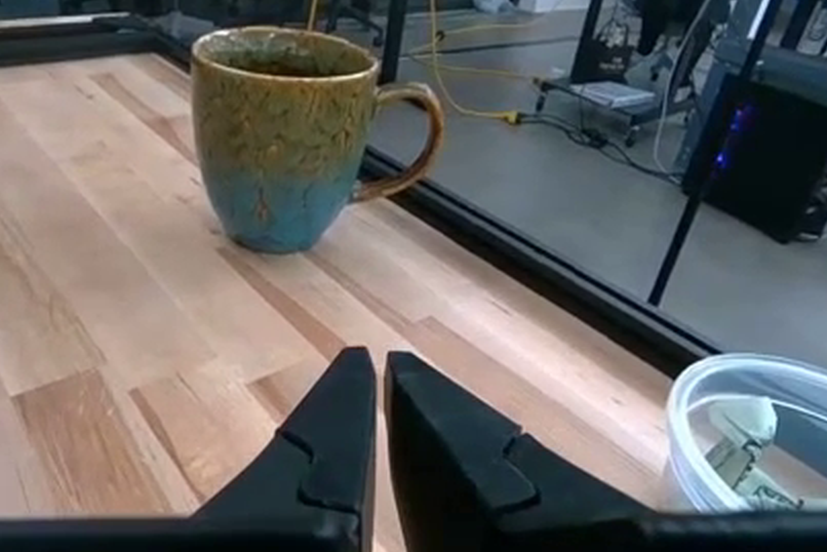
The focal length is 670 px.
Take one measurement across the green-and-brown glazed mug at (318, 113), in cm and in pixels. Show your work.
True size ≈ 12.6 cm
Edges: (318, 33), (318, 239)
Size in the image = 239 - 33 = 206 px
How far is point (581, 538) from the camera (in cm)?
4.3
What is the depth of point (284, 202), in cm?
37.0
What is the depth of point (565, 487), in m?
0.063
